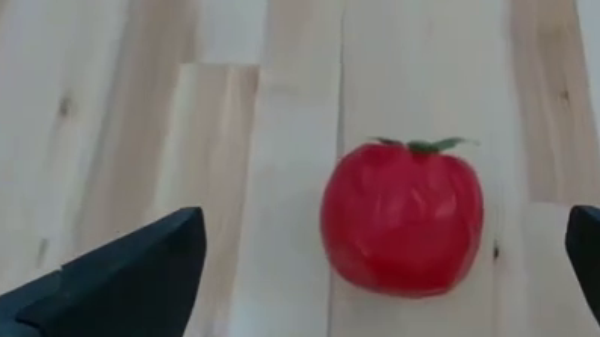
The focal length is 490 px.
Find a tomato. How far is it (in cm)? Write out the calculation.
Position in the image: (402, 212)
Opposite edges: (321, 218), (482, 218)
Size in the image = 482 - 321 = 161 px
True size ≈ 6.1 cm
Distance = focal length × true size / size in the image = 490 × 6.1 / 161 = 18.6 cm
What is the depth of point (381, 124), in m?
0.25
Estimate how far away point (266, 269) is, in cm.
22.7
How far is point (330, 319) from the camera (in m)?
0.22
